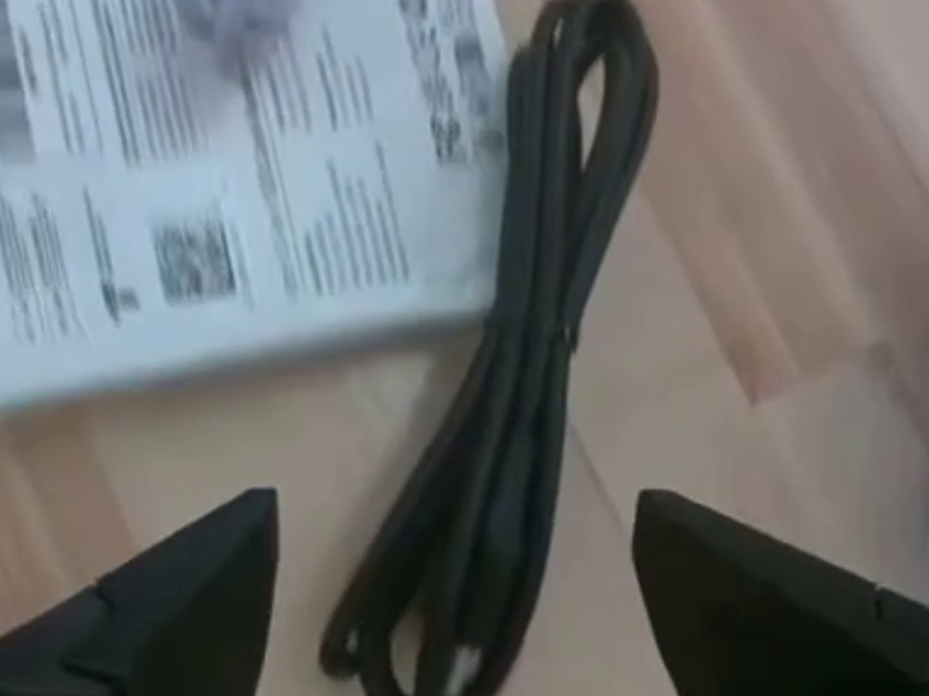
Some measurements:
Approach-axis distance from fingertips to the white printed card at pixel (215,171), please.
~5.4 cm
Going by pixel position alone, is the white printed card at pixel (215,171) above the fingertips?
yes
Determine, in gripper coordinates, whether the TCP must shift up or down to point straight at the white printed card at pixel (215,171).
up
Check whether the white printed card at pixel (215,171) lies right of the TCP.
no
